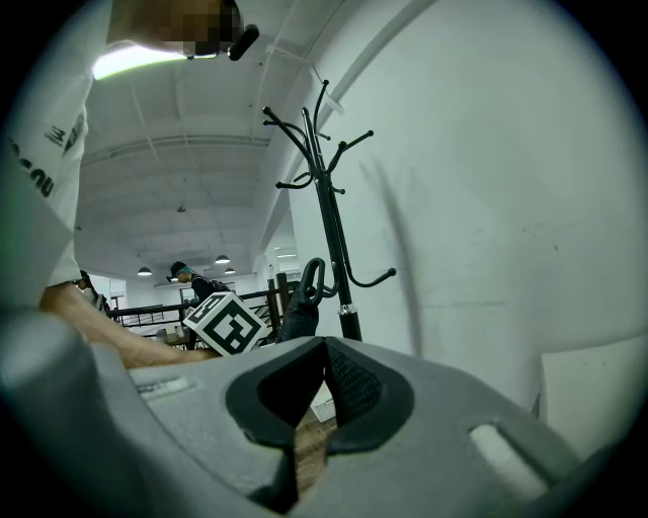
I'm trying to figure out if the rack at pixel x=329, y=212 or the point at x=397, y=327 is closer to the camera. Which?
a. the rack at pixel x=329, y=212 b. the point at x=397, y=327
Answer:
a
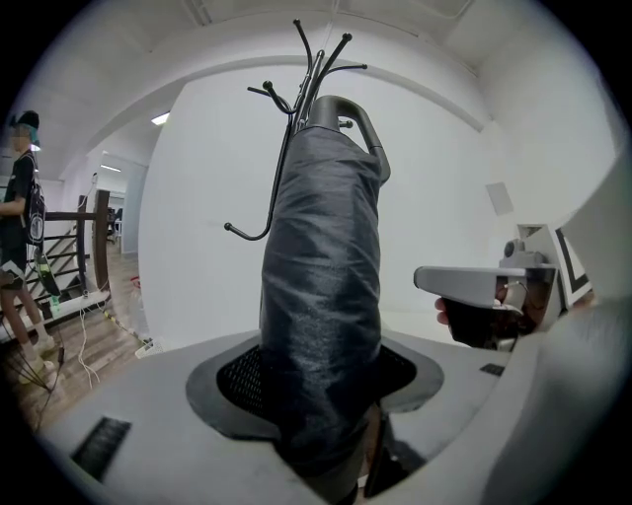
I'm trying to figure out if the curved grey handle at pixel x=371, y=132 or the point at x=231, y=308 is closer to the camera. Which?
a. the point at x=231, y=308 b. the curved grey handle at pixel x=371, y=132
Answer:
b
